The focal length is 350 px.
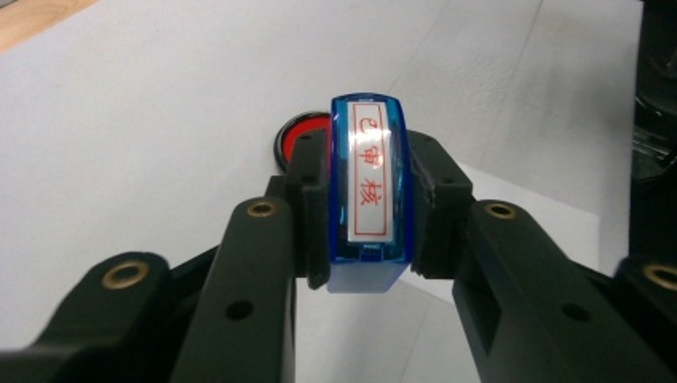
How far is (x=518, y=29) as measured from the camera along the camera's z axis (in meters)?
0.36

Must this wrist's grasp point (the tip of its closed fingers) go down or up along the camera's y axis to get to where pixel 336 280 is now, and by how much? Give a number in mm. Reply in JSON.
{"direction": "down", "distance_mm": 32}

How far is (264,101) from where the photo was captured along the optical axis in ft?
0.92

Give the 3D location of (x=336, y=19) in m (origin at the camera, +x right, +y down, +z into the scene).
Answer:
(-0.003, -0.174, 0.349)

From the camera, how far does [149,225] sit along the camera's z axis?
217 mm

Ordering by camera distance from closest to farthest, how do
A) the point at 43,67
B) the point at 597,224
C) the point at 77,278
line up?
the point at 77,278, the point at 597,224, the point at 43,67

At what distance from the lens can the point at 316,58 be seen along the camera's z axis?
31.5 centimetres

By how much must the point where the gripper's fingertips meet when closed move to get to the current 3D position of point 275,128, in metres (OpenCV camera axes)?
(-0.053, -0.044, 0.159)

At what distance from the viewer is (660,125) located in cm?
66.9

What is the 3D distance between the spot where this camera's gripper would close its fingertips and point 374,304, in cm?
11.7

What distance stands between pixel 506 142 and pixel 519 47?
137 mm

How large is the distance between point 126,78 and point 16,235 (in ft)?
0.47

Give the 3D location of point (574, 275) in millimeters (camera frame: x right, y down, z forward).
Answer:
(41, 15, 61)

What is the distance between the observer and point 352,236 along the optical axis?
94 mm

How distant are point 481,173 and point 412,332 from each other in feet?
0.43

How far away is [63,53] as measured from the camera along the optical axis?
296 millimetres

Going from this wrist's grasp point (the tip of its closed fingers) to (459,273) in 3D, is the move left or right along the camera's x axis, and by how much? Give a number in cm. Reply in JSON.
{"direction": "right", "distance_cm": 2.5}

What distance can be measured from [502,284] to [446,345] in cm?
14.8

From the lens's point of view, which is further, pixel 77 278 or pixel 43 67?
pixel 43 67

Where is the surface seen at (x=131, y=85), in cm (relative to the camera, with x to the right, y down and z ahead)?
(-16.9, -8.7, 28.1)

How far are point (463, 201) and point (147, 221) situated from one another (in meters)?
0.20

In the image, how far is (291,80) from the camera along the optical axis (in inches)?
11.67

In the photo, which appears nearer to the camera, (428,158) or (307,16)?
(428,158)

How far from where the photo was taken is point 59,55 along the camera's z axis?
0.29 metres

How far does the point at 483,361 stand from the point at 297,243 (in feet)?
0.16

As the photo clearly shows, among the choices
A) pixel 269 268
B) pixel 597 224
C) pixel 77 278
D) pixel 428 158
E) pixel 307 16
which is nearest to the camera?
pixel 269 268

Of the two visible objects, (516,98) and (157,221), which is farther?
(516,98)
